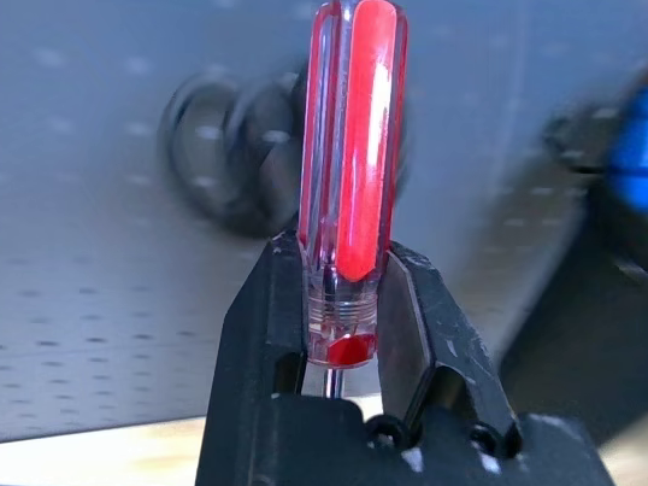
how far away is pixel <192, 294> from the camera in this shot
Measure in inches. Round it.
10 in
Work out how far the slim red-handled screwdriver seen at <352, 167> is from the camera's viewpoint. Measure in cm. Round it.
11 cm
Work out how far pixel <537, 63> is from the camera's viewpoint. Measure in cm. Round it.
19 cm
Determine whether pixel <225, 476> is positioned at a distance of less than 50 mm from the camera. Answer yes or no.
no
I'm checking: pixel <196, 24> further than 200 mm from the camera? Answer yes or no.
no
